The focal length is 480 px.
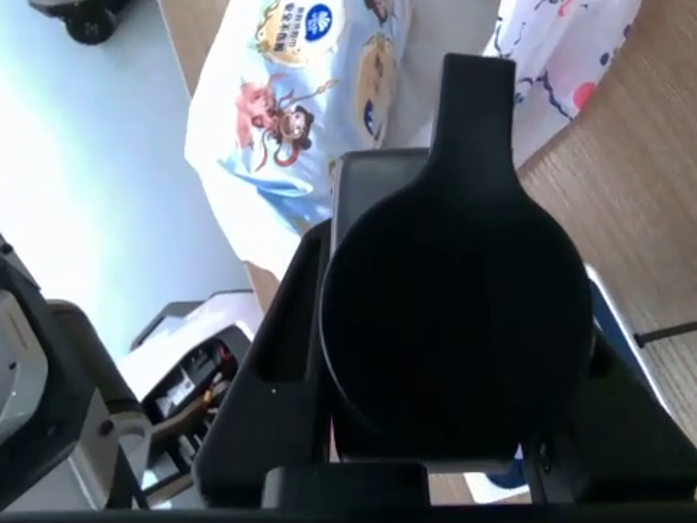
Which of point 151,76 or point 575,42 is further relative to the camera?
point 151,76

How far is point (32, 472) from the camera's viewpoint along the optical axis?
0.35 m

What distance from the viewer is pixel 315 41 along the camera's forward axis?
267 millimetres

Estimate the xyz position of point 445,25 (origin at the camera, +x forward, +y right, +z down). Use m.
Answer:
(0.350, 0.073, -0.177)

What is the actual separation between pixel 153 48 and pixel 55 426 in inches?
55.28

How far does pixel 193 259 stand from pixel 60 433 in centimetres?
96.1

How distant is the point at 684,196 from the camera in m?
0.28

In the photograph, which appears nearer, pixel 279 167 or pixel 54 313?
pixel 279 167

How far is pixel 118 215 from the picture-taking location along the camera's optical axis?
140.9cm

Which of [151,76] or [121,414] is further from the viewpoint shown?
[151,76]

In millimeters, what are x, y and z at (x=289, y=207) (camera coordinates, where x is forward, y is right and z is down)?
(252, -30, -29)

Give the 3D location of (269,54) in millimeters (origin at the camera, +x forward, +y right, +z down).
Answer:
(277, -45, -121)

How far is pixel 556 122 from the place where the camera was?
301 millimetres

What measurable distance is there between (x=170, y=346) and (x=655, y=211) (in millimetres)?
925

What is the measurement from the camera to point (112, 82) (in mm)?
1508

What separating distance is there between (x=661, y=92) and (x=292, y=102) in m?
0.24

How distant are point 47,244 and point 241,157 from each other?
58.12 inches

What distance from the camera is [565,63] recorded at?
0.28 meters

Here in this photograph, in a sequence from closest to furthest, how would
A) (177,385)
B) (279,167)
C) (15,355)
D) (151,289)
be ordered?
(279,167) → (15,355) → (177,385) → (151,289)

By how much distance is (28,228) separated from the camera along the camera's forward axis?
1.49 metres

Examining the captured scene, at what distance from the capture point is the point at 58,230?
1465mm

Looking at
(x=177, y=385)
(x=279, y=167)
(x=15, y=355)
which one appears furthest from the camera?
(x=177, y=385)

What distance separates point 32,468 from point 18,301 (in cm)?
14.6
